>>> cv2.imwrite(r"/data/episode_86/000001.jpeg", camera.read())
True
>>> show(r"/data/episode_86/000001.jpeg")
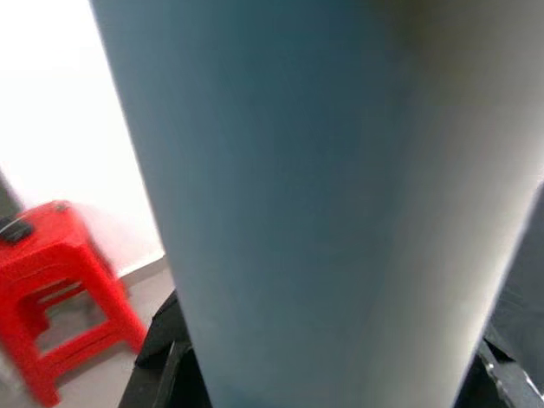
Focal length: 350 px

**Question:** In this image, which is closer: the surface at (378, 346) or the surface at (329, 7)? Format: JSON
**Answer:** {"estimate": "surface at (329, 7)"}

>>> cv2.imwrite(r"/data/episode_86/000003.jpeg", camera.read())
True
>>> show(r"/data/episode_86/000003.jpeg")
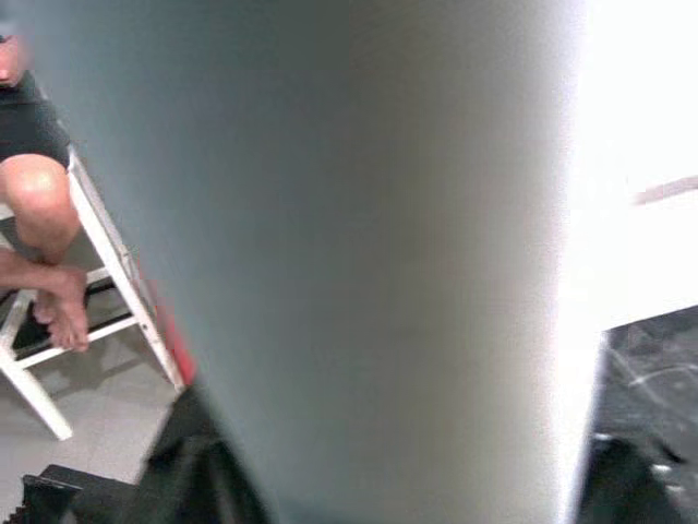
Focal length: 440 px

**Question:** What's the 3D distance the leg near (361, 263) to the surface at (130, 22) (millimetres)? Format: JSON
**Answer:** {"estimate_mm": 27}

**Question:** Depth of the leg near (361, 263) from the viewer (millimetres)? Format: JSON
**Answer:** {"estimate_mm": 42}

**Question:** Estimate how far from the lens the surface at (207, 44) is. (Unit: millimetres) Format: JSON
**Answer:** {"estimate_mm": 35}

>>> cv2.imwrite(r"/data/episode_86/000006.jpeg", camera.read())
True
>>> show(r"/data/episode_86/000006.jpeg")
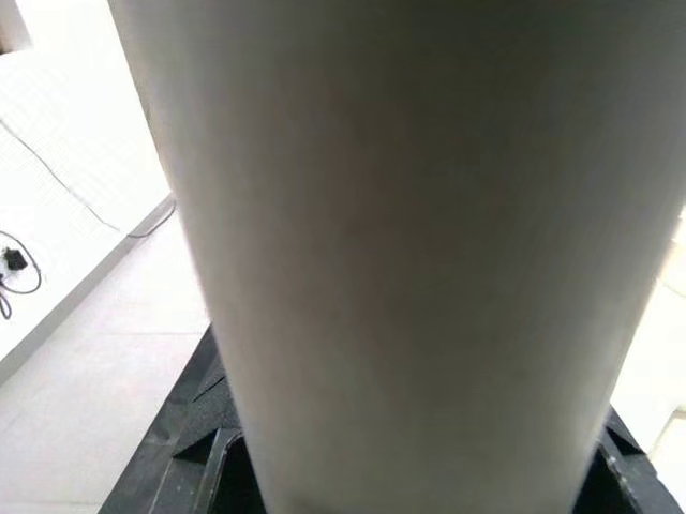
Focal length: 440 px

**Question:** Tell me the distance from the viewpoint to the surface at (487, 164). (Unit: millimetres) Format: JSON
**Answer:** {"estimate_mm": 35}

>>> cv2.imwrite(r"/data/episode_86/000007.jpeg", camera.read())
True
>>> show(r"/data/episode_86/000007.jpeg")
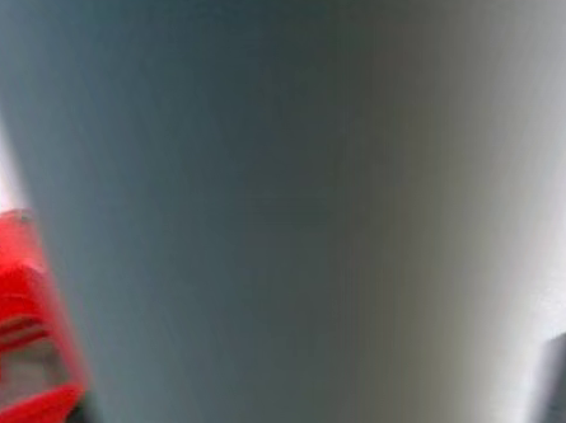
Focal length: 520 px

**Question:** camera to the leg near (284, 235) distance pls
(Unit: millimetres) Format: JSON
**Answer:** {"estimate_mm": 42}

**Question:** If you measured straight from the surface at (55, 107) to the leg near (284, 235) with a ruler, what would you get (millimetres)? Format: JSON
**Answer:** {"estimate_mm": 22}

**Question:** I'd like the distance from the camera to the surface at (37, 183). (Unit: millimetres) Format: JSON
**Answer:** {"estimate_mm": 46}

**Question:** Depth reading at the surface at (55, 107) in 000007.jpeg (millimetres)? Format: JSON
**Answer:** {"estimate_mm": 41}

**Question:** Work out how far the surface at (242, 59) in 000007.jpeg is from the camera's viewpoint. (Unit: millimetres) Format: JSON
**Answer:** {"estimate_mm": 37}

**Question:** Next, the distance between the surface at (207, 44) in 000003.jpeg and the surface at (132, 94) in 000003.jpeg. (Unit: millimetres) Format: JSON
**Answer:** {"estimate_mm": 8}

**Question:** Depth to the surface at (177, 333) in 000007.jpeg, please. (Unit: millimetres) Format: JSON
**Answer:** {"estimate_mm": 48}

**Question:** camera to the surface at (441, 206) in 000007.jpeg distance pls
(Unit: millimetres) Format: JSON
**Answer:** {"estimate_mm": 42}

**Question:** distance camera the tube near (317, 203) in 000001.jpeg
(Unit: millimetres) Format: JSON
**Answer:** {"estimate_mm": 43}

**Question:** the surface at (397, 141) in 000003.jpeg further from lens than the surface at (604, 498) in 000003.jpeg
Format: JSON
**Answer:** {"estimate": false}

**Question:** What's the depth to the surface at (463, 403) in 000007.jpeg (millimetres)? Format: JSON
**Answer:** {"estimate_mm": 52}

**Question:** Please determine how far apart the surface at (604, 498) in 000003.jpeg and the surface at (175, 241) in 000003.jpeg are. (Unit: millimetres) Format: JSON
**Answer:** {"estimate_mm": 66}

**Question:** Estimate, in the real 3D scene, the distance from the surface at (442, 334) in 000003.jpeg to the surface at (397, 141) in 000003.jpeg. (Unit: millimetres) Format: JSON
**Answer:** {"estimate_mm": 20}

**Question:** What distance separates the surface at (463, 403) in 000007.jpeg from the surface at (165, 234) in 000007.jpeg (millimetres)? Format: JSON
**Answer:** {"estimate_mm": 35}

